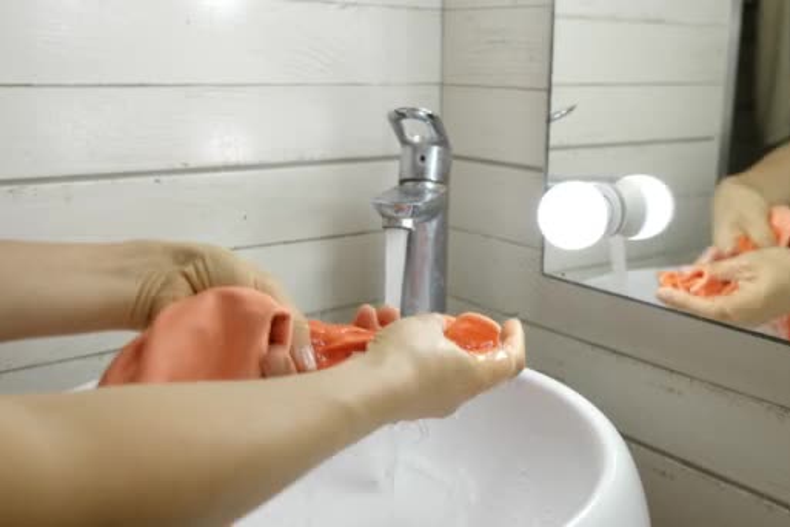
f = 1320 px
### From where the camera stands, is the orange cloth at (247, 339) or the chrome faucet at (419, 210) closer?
The orange cloth.

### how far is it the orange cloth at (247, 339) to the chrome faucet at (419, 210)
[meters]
About 0.284 meters.

